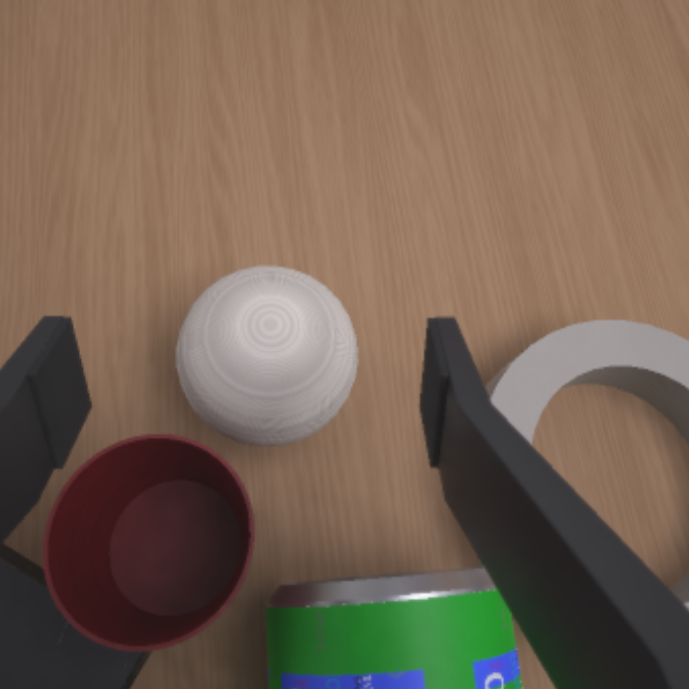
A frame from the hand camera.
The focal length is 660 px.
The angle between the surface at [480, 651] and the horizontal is 29 degrees.
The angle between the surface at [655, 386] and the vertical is 0 degrees.
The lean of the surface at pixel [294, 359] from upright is 66 degrees.
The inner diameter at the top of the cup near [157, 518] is 0.05m.
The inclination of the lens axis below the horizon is 70 degrees.
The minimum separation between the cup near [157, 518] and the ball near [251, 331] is 0.01m.
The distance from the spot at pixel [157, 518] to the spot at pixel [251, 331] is 0.07m.
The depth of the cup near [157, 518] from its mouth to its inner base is 0.06m.
